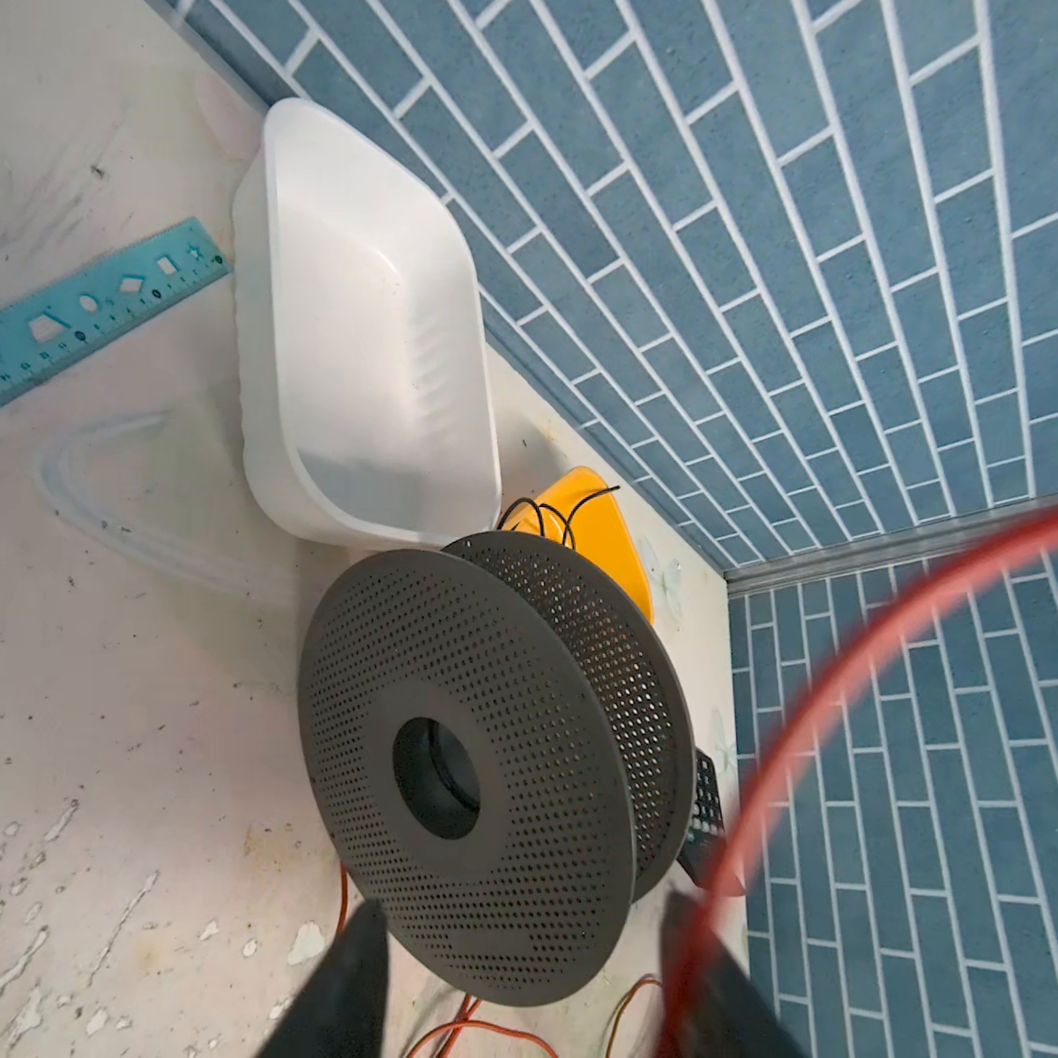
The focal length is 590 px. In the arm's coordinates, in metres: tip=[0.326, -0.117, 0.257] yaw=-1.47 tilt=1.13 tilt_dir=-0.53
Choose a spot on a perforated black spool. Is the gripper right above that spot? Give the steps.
Perforated black spool: pixel (428, 641)
Spot straight below the gripper: (28, 859)
Gap right in the picture ≈ 0.090 m
Gap up in the picture ≈ 0.079 m
Picture right, in the arm's axes = (cos(yaw), sin(yaw)) = (cos(-1.47), sin(-1.47)) = (0.101, -0.995)
Picture up, in the arm's axes = (-sin(yaw), cos(yaw)) = (0.995, 0.101)
Move = gap right × picture right + gap up × picture up = 0.090 × (0.101, -0.995) + 0.079 × (0.995, 0.101) = (0.088, -0.082) m
Target = tip + move = (0.326, -0.117) + (0.088, -0.082) = (0.414, -0.199) m
Length of the move = √(0.088² + (-0.082)²) = 0.120 m
Lined up (within 0.02 m)? 0.120 ≥ 0.02, so no
